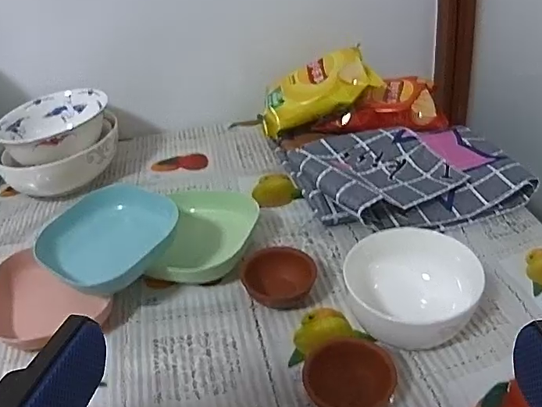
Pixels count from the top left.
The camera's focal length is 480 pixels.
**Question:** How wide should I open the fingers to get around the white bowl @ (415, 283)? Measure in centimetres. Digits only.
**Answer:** 11.9

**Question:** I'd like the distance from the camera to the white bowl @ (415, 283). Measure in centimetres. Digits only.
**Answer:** 44.4

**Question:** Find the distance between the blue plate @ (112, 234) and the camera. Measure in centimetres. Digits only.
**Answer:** 48.0

